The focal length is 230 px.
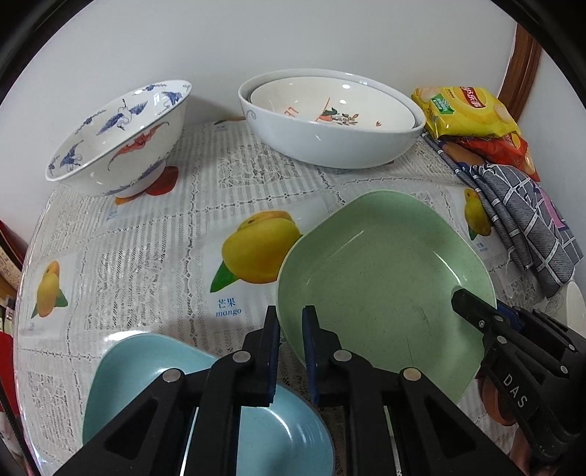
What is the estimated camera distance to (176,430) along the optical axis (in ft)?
0.139

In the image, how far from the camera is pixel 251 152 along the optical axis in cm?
23.3

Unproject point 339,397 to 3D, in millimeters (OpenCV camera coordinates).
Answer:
(16, 53, 61)

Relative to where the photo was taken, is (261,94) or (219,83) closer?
(261,94)

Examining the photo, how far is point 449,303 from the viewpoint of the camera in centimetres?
13.8

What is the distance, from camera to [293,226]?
6.47 inches

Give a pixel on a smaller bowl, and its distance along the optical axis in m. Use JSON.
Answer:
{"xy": [331, 106], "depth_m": 0.268}

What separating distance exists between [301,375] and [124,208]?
0.735ft

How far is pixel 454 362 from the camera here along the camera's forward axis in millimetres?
113

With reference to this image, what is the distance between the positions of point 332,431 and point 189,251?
0.521ft

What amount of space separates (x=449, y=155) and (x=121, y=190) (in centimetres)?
40.1

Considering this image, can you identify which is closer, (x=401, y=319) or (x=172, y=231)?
(x=401, y=319)

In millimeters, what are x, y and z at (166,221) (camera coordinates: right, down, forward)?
(-110, -16, 177)

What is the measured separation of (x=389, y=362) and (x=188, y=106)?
0.365m

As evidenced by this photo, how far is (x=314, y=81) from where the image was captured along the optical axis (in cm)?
25.2

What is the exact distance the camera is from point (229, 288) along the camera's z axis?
0.142m

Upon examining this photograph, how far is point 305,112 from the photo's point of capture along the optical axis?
26.3 centimetres
